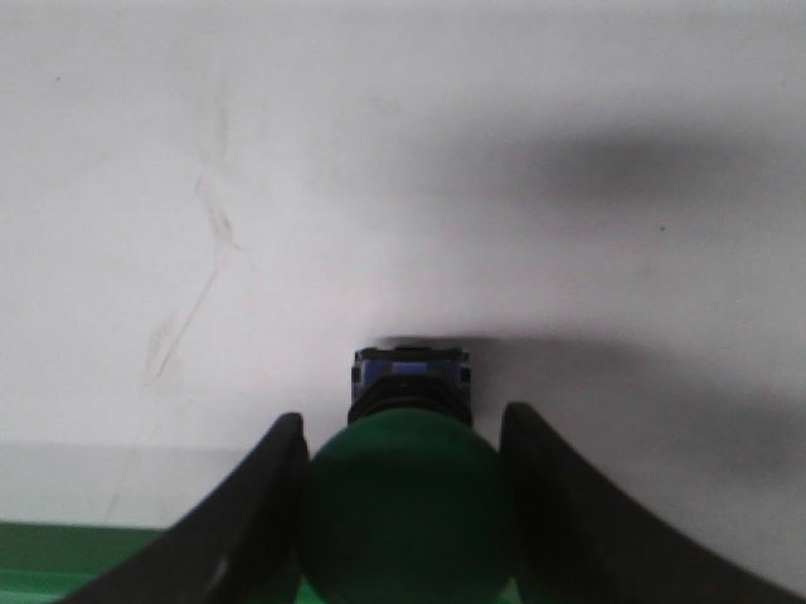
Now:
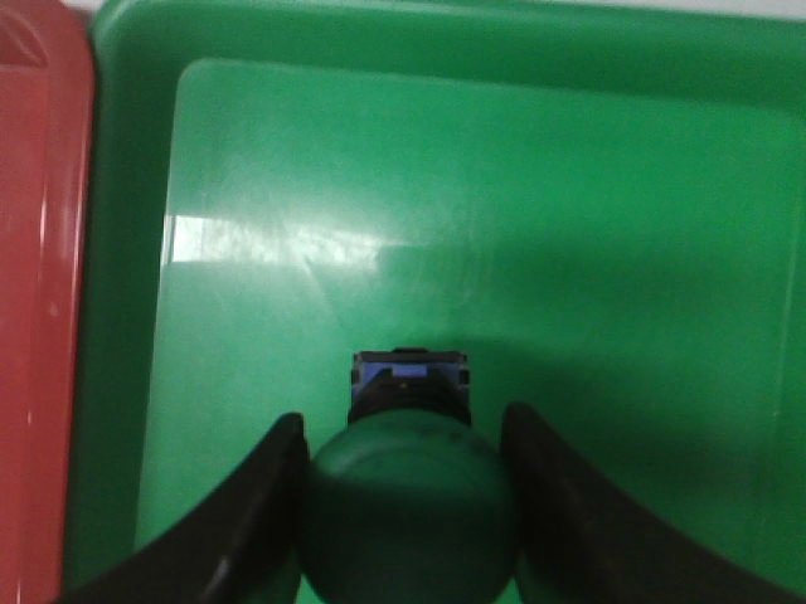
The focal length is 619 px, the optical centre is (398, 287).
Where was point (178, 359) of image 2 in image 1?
out of view
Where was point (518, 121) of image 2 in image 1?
out of view
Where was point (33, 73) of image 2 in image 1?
out of view
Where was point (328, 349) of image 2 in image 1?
out of view
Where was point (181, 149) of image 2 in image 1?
out of view
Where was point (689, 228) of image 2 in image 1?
out of view
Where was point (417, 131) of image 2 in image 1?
out of view
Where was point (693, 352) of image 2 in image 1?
out of view
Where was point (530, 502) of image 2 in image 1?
on the gripper
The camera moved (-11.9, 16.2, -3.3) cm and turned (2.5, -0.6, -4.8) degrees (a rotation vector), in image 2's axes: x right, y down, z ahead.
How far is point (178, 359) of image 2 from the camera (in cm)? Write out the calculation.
Same point in image 1: out of view, so can't triangulate
Depth by eye ~ 22.1 cm
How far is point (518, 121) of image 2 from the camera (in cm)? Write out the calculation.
Same point in image 1: out of view, so can't triangulate
Depth by eye ~ 21.5 cm
